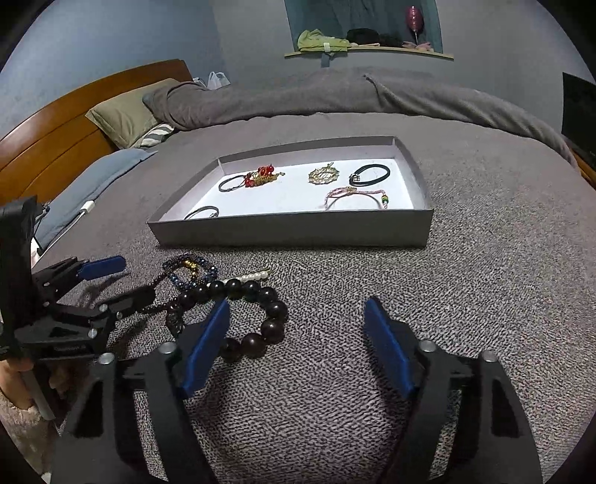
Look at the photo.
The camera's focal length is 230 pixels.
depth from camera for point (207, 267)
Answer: ~202mm
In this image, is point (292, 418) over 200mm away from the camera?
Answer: Nope
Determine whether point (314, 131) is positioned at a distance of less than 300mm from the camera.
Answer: Nope
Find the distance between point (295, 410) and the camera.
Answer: ~93mm
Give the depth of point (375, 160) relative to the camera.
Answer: ~299mm
